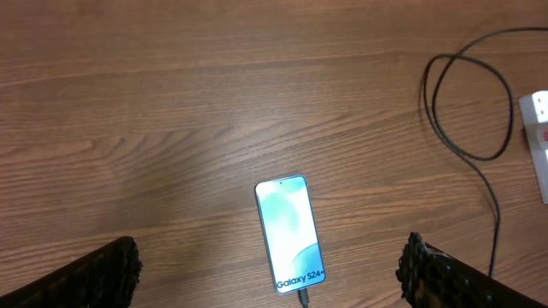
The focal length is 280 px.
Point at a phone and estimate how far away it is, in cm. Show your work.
Location: (295, 260)
Edge pixels: (279, 178), (301, 288)
Size in the image = √((301 − 279)² + (288 − 178)²) = 112 px
Real size ≈ 15.9 cm
Depth = focal length × real size / size in the image = 280 × 15.9 / 112 = 39.8 cm
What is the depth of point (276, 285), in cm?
38.8
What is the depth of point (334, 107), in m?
0.440
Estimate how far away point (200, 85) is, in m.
0.400
